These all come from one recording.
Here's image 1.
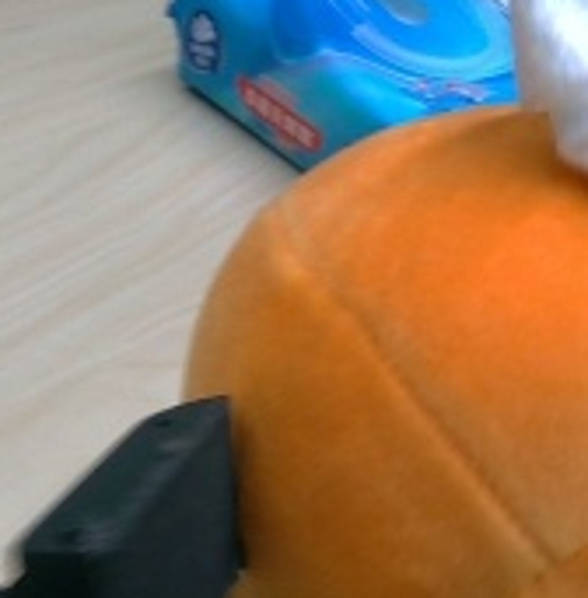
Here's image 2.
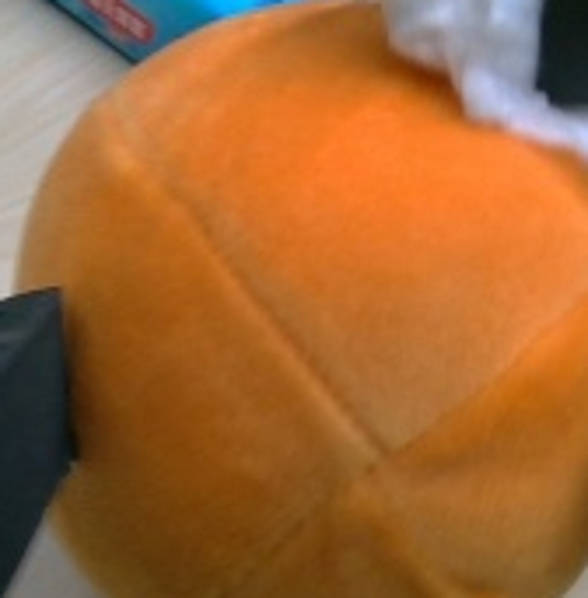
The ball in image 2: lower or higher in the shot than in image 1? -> higher
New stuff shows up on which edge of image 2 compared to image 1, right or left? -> right
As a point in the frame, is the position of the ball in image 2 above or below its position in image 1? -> above
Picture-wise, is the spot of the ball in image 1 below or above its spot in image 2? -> below
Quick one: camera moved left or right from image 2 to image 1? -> left
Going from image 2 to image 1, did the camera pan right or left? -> left
